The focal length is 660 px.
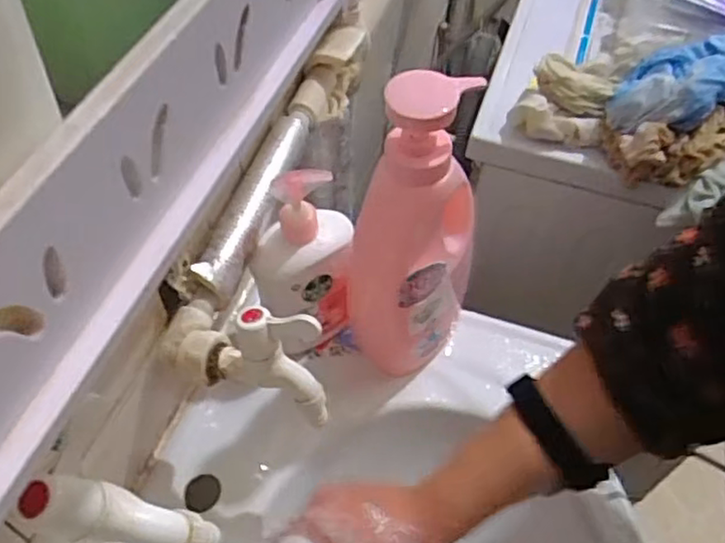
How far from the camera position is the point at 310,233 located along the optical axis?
0.54m

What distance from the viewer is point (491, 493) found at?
0.46 meters

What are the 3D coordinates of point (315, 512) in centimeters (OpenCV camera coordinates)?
(-3.2, 16.8, 46.0)

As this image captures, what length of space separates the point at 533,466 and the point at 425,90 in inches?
10.42

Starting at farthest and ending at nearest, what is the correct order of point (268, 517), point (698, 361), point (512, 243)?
point (512, 243), point (268, 517), point (698, 361)

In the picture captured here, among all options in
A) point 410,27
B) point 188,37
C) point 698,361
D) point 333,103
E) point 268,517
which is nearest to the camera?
point 188,37

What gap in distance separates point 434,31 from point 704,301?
120.2cm

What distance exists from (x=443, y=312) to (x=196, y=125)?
15.25 inches

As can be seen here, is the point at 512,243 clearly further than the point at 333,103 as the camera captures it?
Yes

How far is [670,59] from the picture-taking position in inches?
27.33

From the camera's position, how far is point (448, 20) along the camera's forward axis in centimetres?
143.2

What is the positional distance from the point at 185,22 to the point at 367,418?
1.517ft

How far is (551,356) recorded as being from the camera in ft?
2.04

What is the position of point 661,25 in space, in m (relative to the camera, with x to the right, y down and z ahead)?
(0.338, -0.280, 0.752)

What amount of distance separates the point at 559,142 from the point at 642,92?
0.10 meters

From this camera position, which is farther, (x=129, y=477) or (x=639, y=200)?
(x=639, y=200)

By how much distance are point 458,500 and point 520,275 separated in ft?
1.35

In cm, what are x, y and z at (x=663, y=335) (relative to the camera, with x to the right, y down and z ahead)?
(17.4, 3.7, 38.4)

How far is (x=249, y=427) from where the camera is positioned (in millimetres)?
586

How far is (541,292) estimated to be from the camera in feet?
2.73

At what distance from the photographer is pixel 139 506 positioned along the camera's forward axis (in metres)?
0.31

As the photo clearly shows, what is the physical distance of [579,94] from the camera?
0.70 meters

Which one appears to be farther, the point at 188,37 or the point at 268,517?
the point at 268,517
